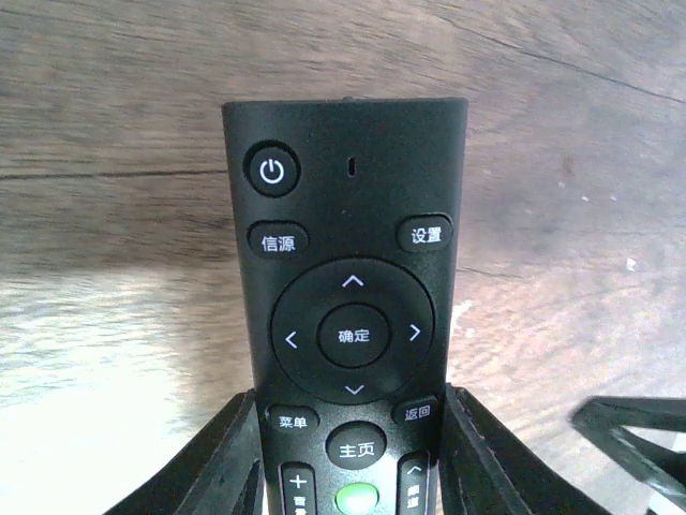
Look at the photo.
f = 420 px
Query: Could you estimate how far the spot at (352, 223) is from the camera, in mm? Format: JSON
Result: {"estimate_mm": 68}
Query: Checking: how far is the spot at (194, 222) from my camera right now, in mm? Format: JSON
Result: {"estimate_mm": 112}
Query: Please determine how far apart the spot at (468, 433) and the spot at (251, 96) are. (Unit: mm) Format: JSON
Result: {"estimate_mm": 95}
